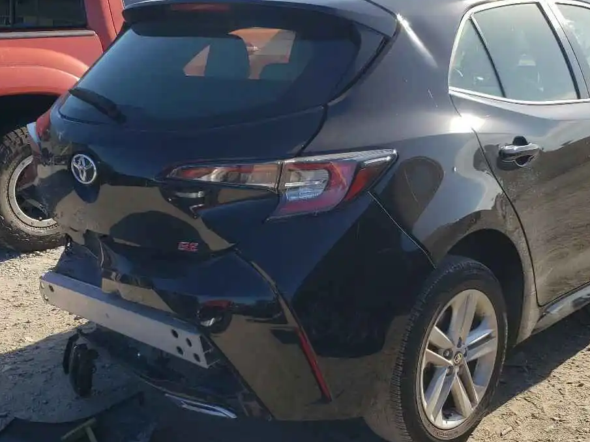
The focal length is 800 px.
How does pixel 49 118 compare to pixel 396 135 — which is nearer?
pixel 396 135

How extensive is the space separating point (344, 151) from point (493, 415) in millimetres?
1546

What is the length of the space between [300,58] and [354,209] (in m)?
0.60

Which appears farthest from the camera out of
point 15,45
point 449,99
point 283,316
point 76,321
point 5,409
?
point 15,45

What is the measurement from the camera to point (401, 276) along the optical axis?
2693 mm

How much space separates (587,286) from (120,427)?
2258 mm

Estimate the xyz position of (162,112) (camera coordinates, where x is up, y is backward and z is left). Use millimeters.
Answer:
(378, -2809, 461)

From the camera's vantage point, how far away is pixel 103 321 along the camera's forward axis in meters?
2.95

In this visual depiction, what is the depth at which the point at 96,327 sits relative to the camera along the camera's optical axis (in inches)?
127

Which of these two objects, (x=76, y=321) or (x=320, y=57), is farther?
(x=76, y=321)

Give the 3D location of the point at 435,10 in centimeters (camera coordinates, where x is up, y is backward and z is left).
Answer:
(83, -317, -56)

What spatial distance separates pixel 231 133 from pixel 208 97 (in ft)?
0.81

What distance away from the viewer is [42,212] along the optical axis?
5619 millimetres

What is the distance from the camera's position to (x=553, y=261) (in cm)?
347

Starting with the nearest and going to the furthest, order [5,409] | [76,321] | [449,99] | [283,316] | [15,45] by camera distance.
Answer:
[283,316]
[449,99]
[5,409]
[76,321]
[15,45]

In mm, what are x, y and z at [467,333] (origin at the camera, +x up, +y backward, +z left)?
(-443, -3097, -679)

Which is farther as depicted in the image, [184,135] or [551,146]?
[551,146]

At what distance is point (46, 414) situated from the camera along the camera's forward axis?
3.53 metres

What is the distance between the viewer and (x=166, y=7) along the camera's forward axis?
325 cm

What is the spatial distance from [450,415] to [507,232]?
77 centimetres

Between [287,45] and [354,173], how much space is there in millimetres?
580

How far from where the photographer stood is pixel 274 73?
9.08ft

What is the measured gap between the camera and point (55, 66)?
18.1 feet
